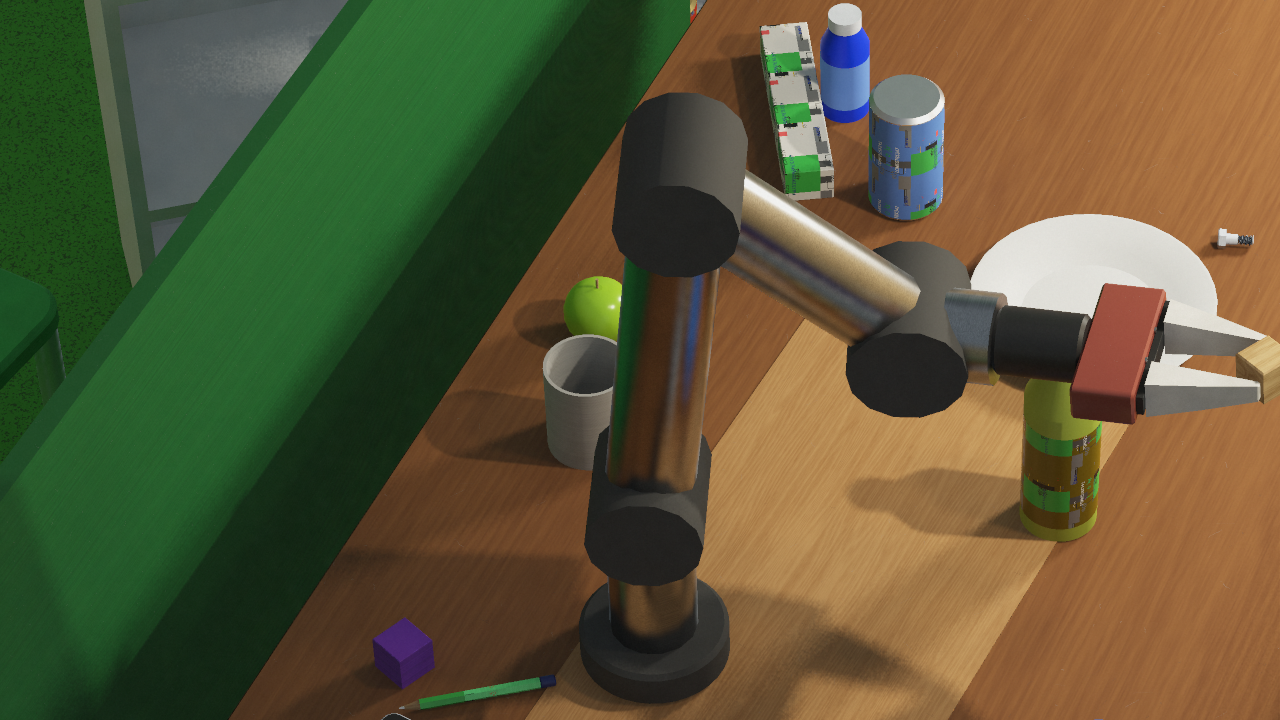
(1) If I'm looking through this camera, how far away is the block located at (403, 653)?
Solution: 364 centimeters
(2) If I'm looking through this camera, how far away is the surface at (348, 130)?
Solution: 402 centimeters
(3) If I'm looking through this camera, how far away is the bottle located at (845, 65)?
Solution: 407 centimeters
